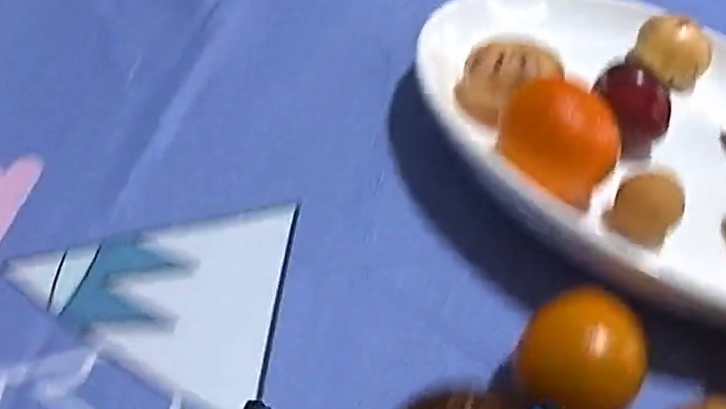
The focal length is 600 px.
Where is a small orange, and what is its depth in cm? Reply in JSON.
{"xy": [557, 134], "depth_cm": 19.9}
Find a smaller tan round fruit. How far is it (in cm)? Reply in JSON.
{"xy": [650, 200], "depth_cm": 20.4}
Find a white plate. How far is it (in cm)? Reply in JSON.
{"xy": [601, 32], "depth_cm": 33.0}
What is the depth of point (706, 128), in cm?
29.4
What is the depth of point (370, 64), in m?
0.296
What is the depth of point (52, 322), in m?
0.172
